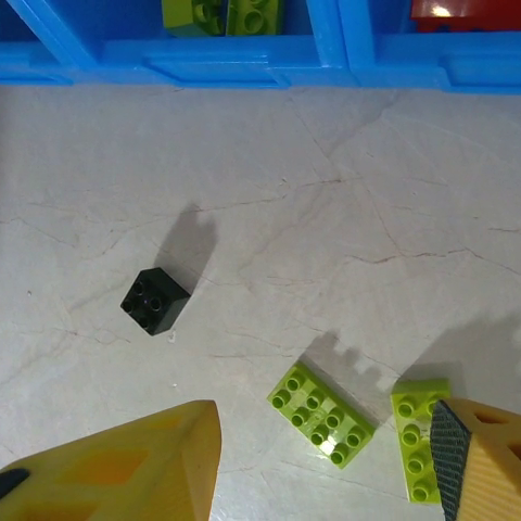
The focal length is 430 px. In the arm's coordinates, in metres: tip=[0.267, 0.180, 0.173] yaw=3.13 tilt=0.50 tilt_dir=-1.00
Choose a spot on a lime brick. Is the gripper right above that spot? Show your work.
Lime brick: pixel (338, 429)
Going straight down, the gripper lands at: (404, 308)
Offset right in the picture ~ -0.039 m
Offset up in the picture ~ -0.074 m
Picture right, in the arm's axes = (cos(yaw), sin(yaw)) = (cos(3.13), sin(3.13)) = (-1.000, 0.012)
Picture up, in the arm's axes = (-sin(yaw), cos(yaw)) = (-0.012, -1.000)
Move = offset right * picture right + offset up * picture up = -0.039 * (-1.000, 0.012) + (-0.074) * (-0.012, -1.000) = (0.040, 0.074) m
New position = tip + move = (0.267, 0.180) + (0.040, 0.074) = (0.307, 0.254) m
Distance to move = sqrt(0.040**2 + 0.074**2) = 0.084 m
Lined up (within 0.02 m)? 0.084 >= 0.02, so no
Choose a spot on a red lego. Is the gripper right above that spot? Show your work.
Red lego: pixel (441, 18)
Going straight down, the gripper lands at: (404, 308)
Offset right in the picture ~ 0.021 m
Offset up in the picture ~ 0.146 m
Picture right, in the arm's axes = (cos(yaw), sin(yaw)) = (cos(3.13), sin(3.13)) = (-1.000, 0.012)
Picture up, in the arm's axes = (-sin(yaw), cos(yaw)) = (-0.012, -1.000)
Move = offset right * picture right + offset up * picture up = 0.021 * (-1.000, 0.012) + 0.146 * (-0.012, -1.000) = (-0.023, -0.146) m
New position = tip + move = (0.267, 0.180) + (-0.023, -0.146) = (0.244, 0.034) m
Distance to move = sqrt((-0.023)**2 + (-0.146)**2) = 0.148 m
Lined up (within 0.02 m)? 0.148 >= 0.02, so no
